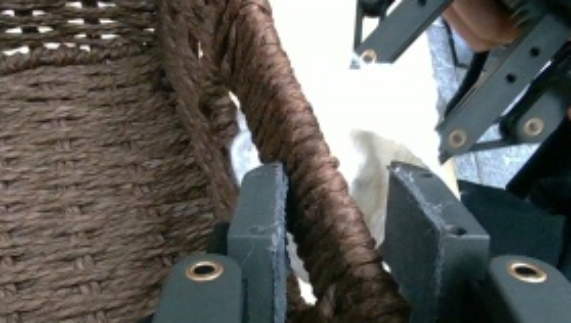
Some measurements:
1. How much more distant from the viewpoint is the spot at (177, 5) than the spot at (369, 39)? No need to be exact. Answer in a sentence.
The difference in camera distance, the spot at (177, 5) minus the spot at (369, 39), is 2 inches.
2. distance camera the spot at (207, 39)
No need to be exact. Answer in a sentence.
From the lens, the spot at (207, 39) is about 6 inches away.
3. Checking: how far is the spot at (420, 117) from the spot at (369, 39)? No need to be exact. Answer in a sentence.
The spot at (369, 39) lies at a distance from the spot at (420, 117) of about 6 inches.
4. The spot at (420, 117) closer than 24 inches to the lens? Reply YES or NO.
YES
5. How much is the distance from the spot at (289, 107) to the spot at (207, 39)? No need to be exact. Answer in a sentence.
The spot at (289, 107) and the spot at (207, 39) are 3 inches apart.
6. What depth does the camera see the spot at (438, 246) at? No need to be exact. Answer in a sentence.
From the lens, the spot at (438, 246) is about 3 inches away.
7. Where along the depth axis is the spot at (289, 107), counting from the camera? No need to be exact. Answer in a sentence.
The range from the camera to the spot at (289, 107) is 4 inches.
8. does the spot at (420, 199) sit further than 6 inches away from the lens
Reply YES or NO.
NO
